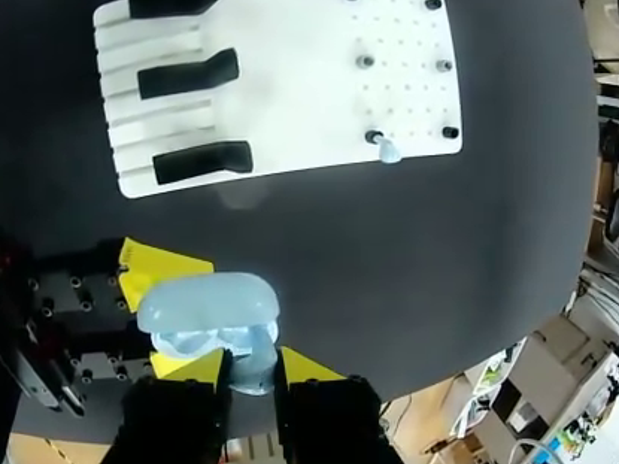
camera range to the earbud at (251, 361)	10 cm
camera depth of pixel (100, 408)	27 cm
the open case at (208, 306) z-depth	9 cm
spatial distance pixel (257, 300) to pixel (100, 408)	35 cm
